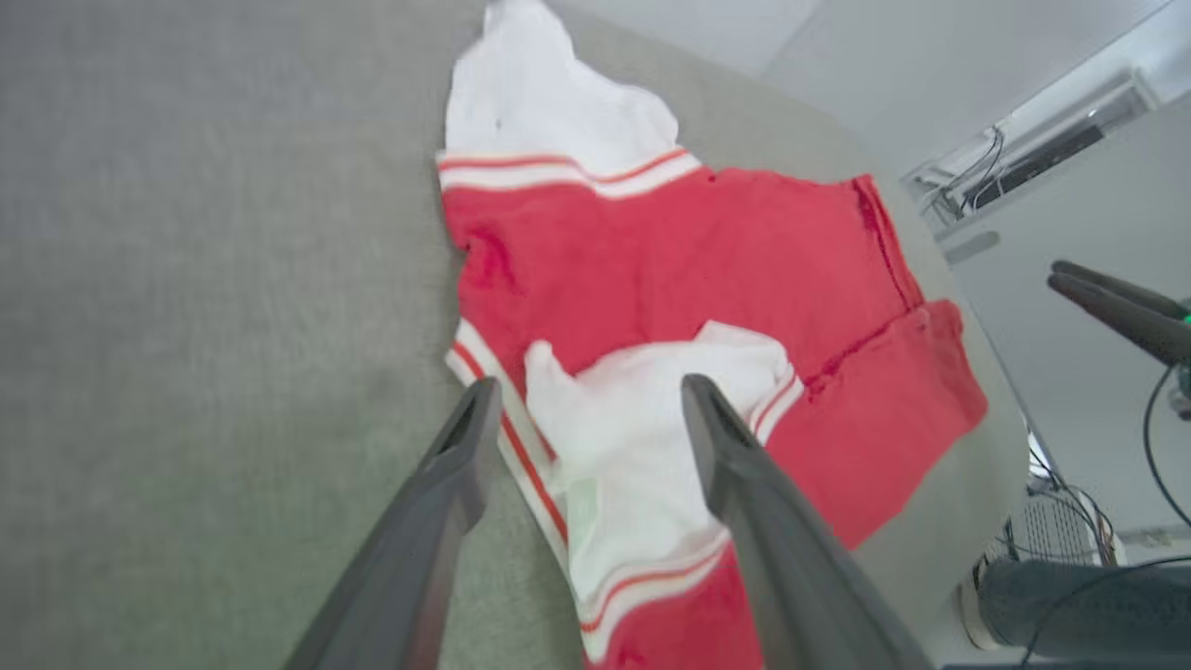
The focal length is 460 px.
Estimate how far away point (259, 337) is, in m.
0.147
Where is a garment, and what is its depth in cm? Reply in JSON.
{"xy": [630, 245], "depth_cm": 23.7}
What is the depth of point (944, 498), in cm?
31.7
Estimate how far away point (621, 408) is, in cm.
18.6
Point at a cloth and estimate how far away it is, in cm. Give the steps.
Location: (606, 412)
Endpoints: (651, 344), (705, 562)
Span in pixels = √((705 − 651)² + (562 − 344)²) = 225 px
Physical span ≈ 9.2 cm
Distance = focal length × physical span ÷ span in pixels = 460 × 9.2 ÷ 225 = 18.8 cm
